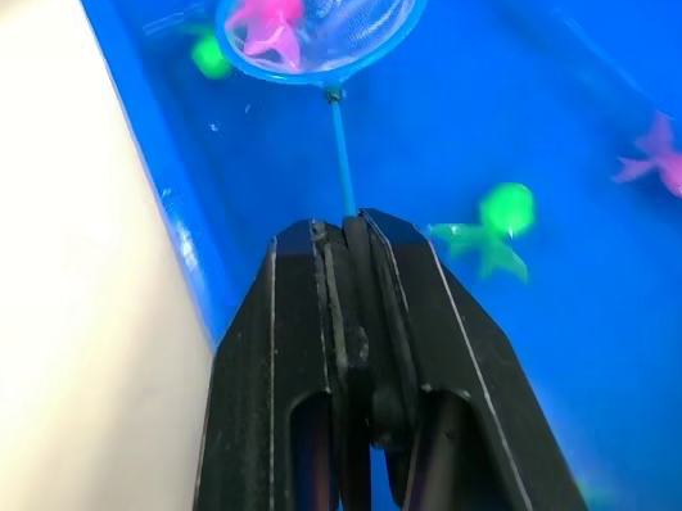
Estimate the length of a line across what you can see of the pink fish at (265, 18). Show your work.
True span ≈ 2.3 cm
Edge pixels: (231, 16), (296, 21)
Apparent span = √((296 - 231)² + (21 - 16)²) = 65 px
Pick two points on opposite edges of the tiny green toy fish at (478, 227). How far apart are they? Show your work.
True span ≈ 3.0 cm
Edge pixels: (440, 224), (523, 232)
Apparent span = √((523 - 440)² + (232 - 224)²) = 83 px
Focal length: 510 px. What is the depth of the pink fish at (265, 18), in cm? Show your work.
Distance from the camera = focal length × true span / apparent span = 510 × 2.3 / 65 = 18.0 cm
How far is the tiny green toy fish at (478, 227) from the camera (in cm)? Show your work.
Distance from the camera = focal length × true span / apparent span = 510 × 3.0 / 83 = 18.4 cm
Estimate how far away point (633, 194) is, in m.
0.189
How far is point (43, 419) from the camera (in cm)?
19.2
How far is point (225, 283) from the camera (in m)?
0.133
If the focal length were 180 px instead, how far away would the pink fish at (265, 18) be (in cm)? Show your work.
Distance from the camera = focal length × true span / apparent span = 180 × 2.3 / 65 = 6.4 cm
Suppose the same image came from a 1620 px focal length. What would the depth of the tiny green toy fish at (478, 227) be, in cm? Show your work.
Distance from the camera = focal length × true span / apparent span = 1620 × 3.0 / 83 = 58.6 cm
